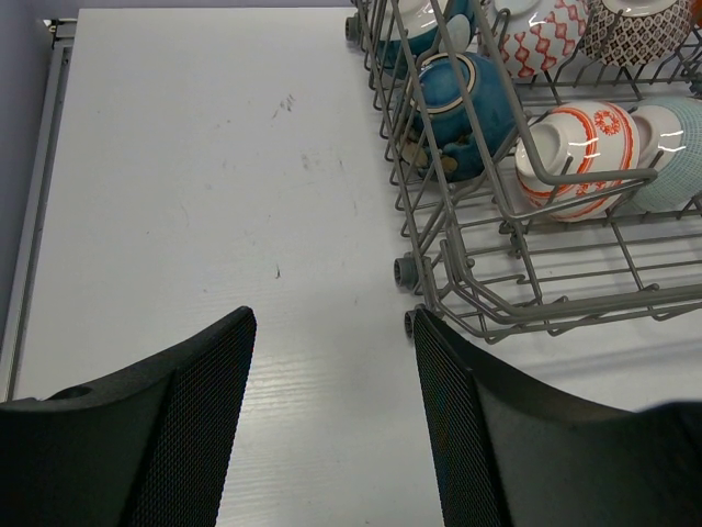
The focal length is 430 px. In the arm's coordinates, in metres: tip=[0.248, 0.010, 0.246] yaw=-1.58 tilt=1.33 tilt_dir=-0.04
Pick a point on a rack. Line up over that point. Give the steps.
Rack: pixel (500, 269)
Going straight down, the gripper lands at: (315, 409)
Offset right in the image ≈ 0.179 m
Offset up in the image ≈ 0.136 m
Image right, in the arm's axes = (cos(yaw), sin(yaw)) = (cos(-1.58), sin(-1.58)) = (-0.009, -1.000)
Image up, in the arm's axes = (-sin(yaw), cos(yaw)) = (1.000, -0.009)
Move = offset right × image right + offset up × image up = 0.179 × (-0.009, -1.000) + 0.136 × (1.000, -0.009) = (0.134, -0.180) m
Target = tip + move = (0.248, 0.010) + (0.134, -0.180) = (0.382, -0.170) m
Distance to move = √(0.134² + (-0.180)²) = 0.224 m
Lined up before moving (within 0.02 m)? 0.224 ≥ 0.02, so no
